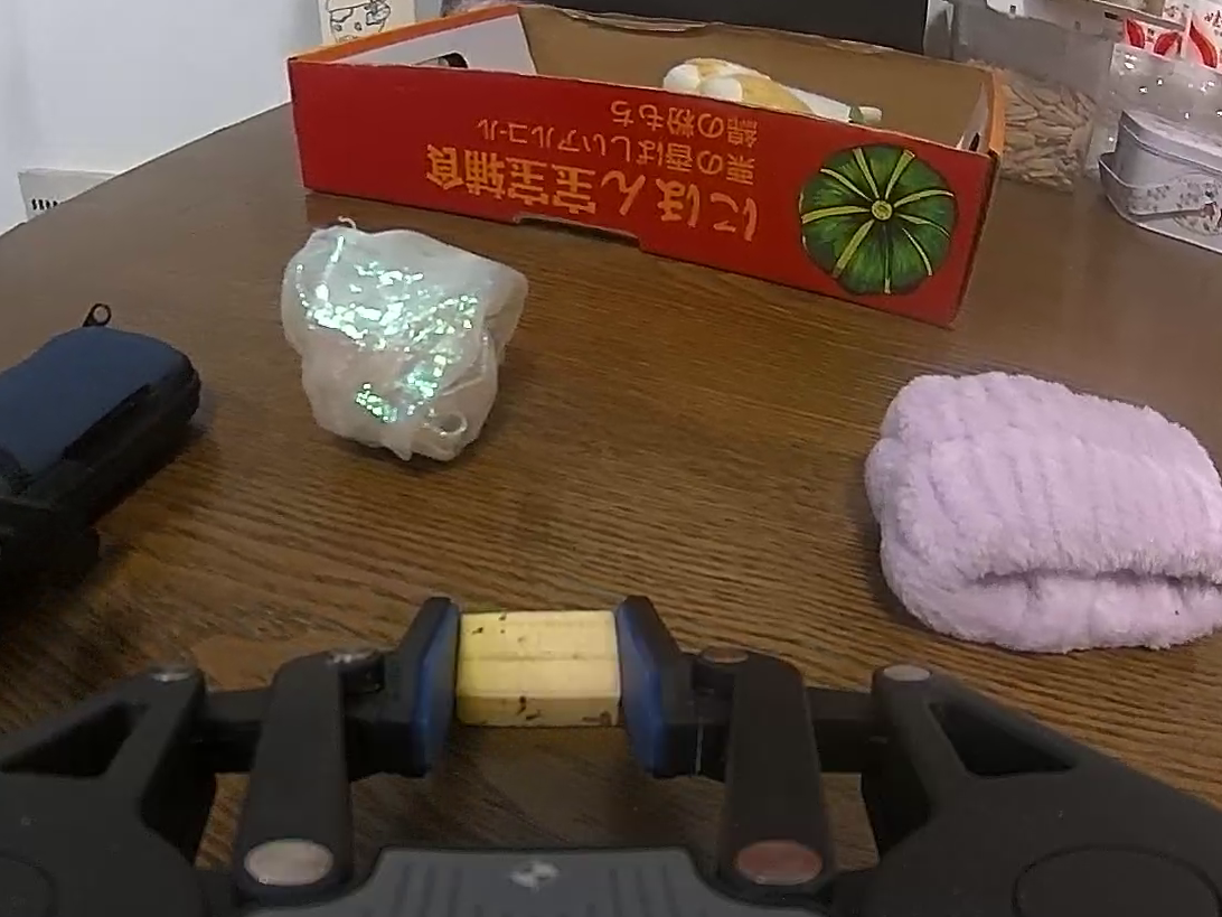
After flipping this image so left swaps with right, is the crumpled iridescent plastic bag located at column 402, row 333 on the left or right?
Right.

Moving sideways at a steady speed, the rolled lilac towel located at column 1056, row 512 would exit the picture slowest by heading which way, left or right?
Left.

